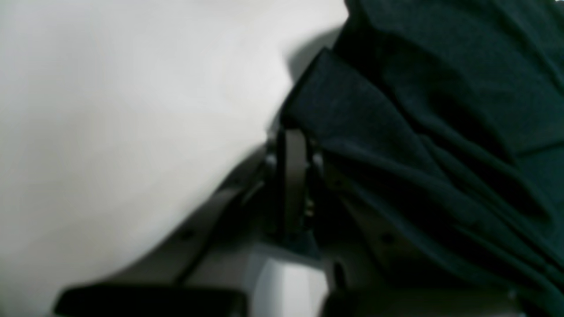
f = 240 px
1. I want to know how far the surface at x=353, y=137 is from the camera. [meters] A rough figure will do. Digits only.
0.13
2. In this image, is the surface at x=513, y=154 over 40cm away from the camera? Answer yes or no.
No.
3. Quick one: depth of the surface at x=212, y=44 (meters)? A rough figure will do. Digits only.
0.12
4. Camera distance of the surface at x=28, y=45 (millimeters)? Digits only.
98
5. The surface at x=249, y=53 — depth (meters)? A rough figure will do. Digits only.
0.12
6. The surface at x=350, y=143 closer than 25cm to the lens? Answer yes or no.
Yes.
